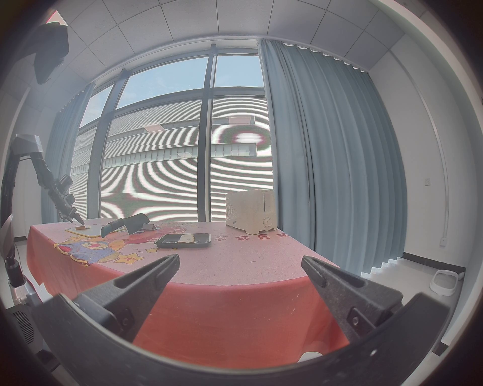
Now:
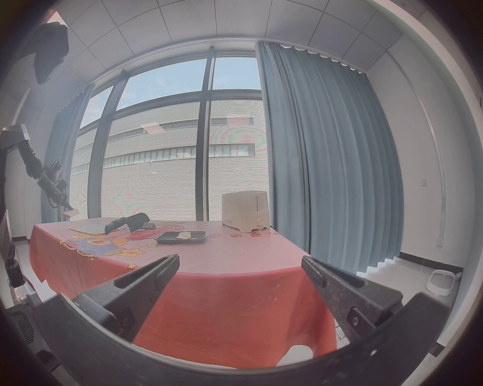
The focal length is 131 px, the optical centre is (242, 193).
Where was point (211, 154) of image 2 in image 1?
[213, 154]
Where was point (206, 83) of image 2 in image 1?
[207, 81]
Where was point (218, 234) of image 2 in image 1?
[223, 236]
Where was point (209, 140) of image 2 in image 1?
[211, 139]
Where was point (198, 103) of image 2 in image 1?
[199, 102]
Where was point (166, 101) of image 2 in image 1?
[167, 100]
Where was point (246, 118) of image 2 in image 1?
[248, 118]
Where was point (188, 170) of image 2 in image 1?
[188, 169]
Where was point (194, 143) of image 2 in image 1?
[195, 143]
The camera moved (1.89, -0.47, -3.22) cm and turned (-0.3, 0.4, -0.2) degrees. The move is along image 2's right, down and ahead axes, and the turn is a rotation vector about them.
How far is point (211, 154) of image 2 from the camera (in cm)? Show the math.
Match in image 1: (213, 154)
Lens distortion: small
Corrected for the turn = (213, 154) rotated by (0.3, -0.4, 0.2) degrees = (212, 153)
Disparity in x = 212 - 211 = 1 px, too small to triangulate
Depth by eye ≈ 113.8 cm
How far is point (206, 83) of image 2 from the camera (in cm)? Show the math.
Match in image 1: (207, 81)
Lens distortion: too large to triangulate
Depth by eye ≈ 111.9 cm
